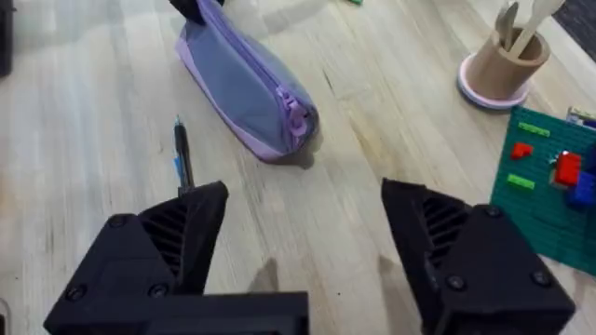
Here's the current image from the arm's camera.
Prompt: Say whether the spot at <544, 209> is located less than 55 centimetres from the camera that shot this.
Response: Yes.

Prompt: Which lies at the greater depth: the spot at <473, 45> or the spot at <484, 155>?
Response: Of the spot at <473, 45> and the spot at <484, 155>, the one sitting further away is the spot at <473, 45>.

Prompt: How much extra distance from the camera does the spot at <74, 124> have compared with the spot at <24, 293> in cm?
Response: Seen from the camera, the spot at <74, 124> lies further off than the spot at <24, 293> by about 7.9 centimetres.

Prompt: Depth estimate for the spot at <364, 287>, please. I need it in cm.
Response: The image puts the spot at <364, 287> at a depth of 31.8 centimetres.

